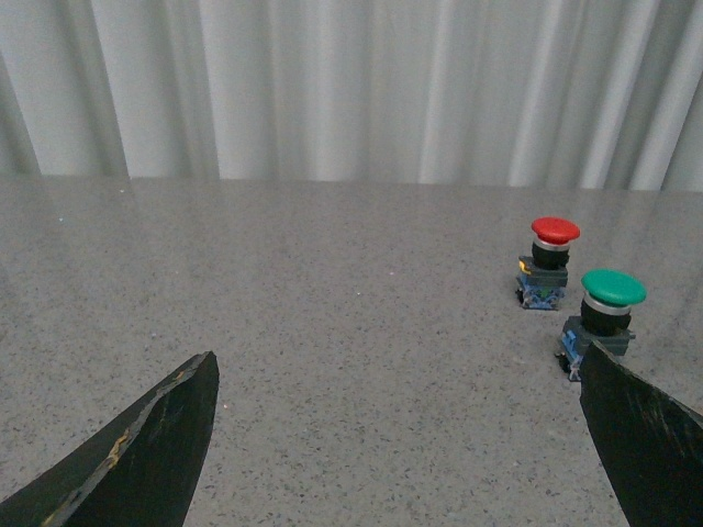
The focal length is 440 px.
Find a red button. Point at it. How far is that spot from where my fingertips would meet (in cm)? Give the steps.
Where the fingertips would meet: pixel (389, 362), depth ≈ 10.2 cm
Red button: pixel (557, 231), depth ≈ 35.1 cm
Ahead = object depth - fingertip depth = 35.1 - 10.2 = 24.9 cm
Right of the fingertips ≈ 15.7 cm
Down from the fingertips ≈ -5.3 cm
Total distance = √(ahead² + right² + down²) = √(24.9² + 15.7² + (-5.3)²) = 29.9 cm
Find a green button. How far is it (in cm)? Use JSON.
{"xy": [609, 286], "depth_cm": 27.8}
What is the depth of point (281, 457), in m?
0.250
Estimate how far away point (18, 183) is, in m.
0.667
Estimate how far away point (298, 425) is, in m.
0.270
